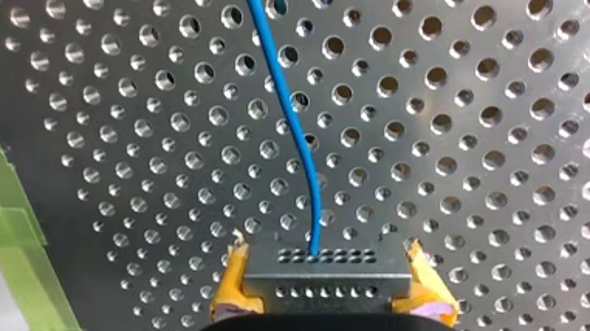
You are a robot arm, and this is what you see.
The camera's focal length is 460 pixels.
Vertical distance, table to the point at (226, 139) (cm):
0.0
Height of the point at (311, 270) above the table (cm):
11.0
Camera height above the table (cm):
20.2
